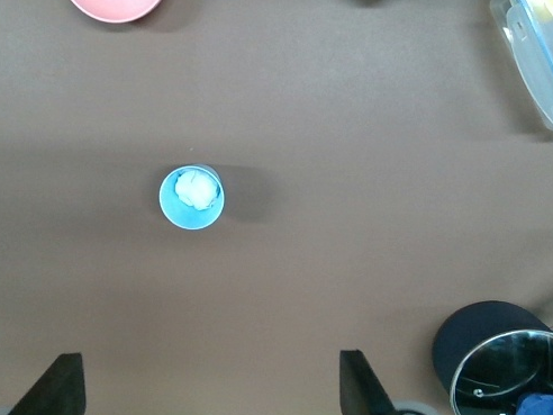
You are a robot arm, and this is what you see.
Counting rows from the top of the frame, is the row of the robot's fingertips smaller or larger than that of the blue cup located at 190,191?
Larger.
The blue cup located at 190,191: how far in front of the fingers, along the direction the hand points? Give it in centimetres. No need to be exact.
42 cm.
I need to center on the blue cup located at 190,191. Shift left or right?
Left.
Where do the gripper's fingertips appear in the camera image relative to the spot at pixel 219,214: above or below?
Below.
